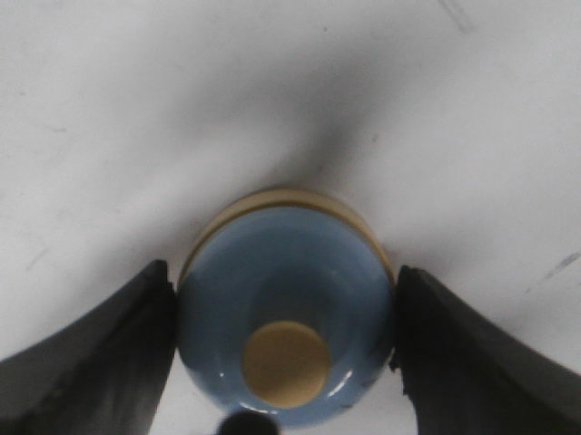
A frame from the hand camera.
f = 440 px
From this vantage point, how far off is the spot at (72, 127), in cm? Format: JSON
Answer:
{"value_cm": 13.1}
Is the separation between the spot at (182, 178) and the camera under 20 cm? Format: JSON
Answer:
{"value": true}
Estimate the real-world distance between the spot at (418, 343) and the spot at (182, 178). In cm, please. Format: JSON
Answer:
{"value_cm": 7.9}
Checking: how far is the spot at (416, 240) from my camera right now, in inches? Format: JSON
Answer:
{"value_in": 5.4}
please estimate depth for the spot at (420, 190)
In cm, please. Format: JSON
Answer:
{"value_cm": 13.6}
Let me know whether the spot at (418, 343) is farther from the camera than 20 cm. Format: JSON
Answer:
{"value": false}
